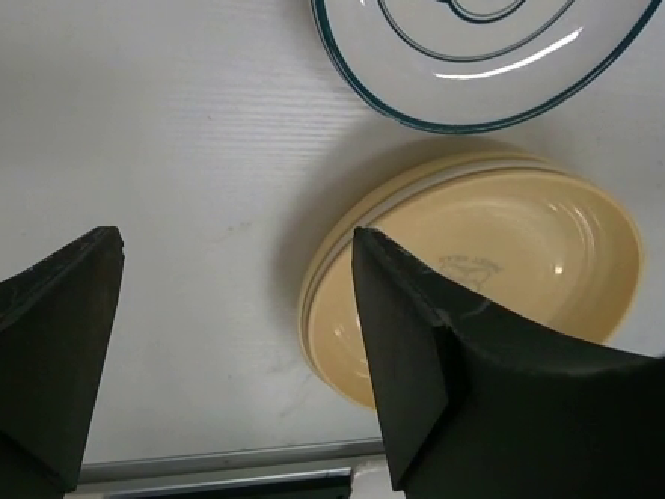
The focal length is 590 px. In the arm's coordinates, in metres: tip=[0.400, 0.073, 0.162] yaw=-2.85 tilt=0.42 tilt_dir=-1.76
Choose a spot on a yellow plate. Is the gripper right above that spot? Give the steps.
Yellow plate: pixel (534, 237)
Going straight down, the gripper lands at: (180, 59)
Error right in the picture ≈ 0.209 m
Error up in the picture ≈ -0.128 m
Picture right, in the arm's axes = (cos(yaw), sin(yaw)) = (cos(-2.85), sin(-2.85)) = (-0.958, -0.287)
Picture up, in the arm's axes = (-sin(yaw), cos(yaw)) = (0.287, -0.958)
Move = error right · picture right + error up · picture up = 0.209 · (-0.958, -0.287) + (-0.128) · (0.287, -0.958) = (-0.237, 0.063) m
New position = tip + move = (0.400, 0.073) + (-0.237, 0.063) = (0.163, 0.136) m
Length of the move = √((-0.237)² + 0.063²) = 0.245 m
Lined up (within 0.02 m)? 0.245 ≥ 0.02, so no
